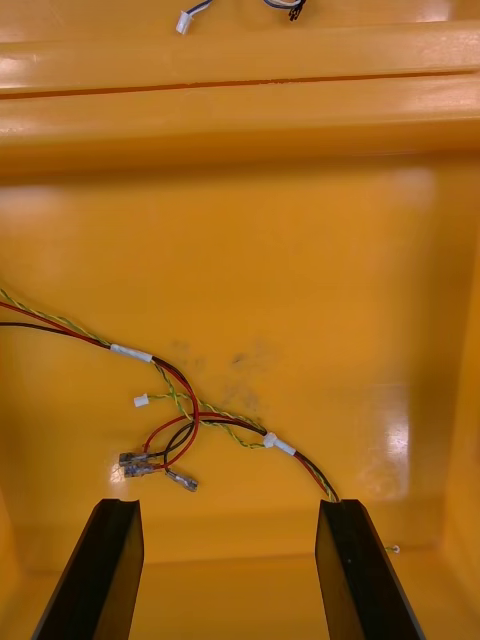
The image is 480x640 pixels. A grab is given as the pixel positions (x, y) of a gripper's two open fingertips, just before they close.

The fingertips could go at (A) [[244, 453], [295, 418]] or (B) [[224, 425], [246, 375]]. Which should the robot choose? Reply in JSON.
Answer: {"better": "A", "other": "misses"}

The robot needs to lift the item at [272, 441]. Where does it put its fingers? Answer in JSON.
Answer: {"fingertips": [[248, 456], [294, 419]]}

